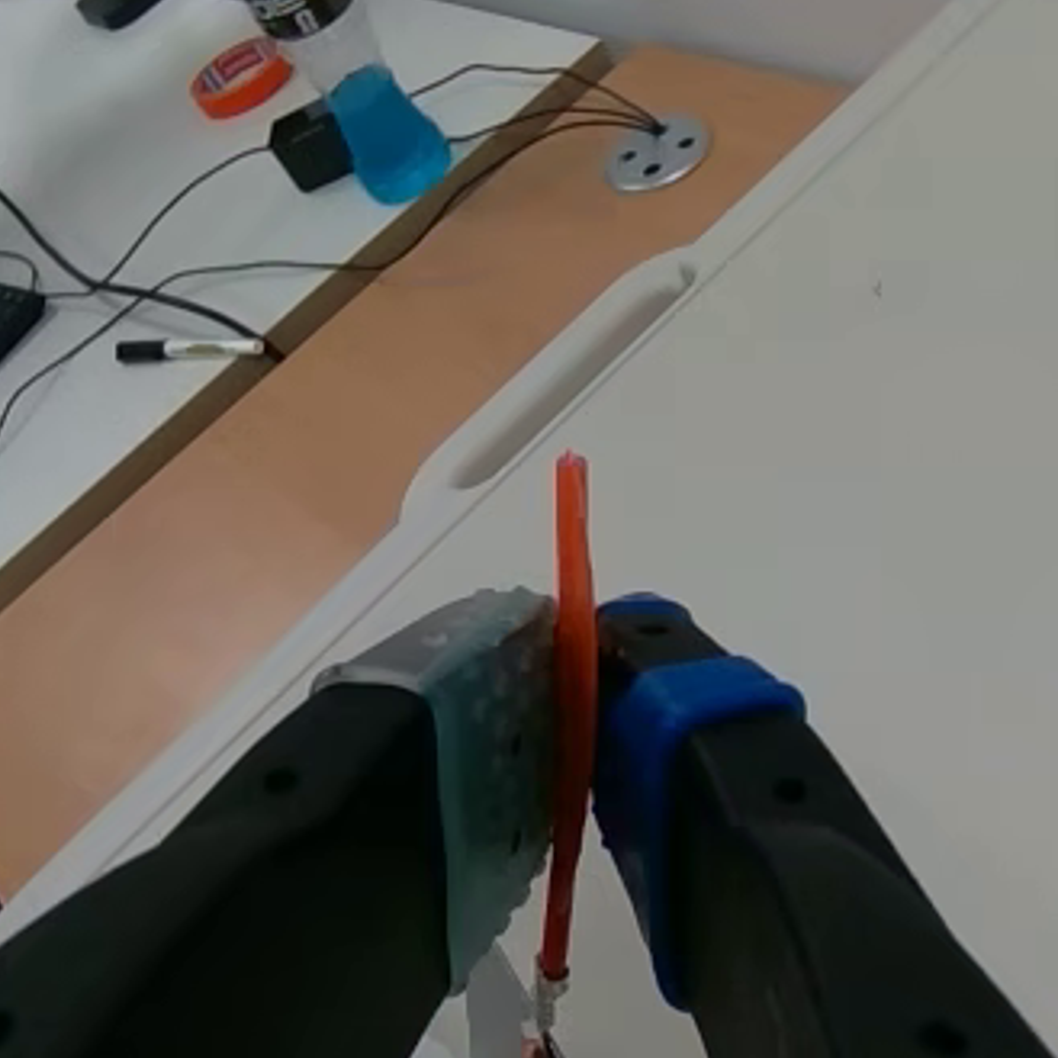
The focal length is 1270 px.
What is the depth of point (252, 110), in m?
1.07
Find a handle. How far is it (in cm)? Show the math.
Pixel: (644, 297)
Edges: (405, 520), (688, 252)
Span in pixels = sqrt((688 - 405)^2 + (520 - 252)^2) = 390 px
Physical span ≈ 12.5 cm
Depth = focal length * physical span / span in pixels = 1270 * 12.5 / 390 = 40.7 cm
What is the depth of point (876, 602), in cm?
30.3
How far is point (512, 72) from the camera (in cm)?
95.1
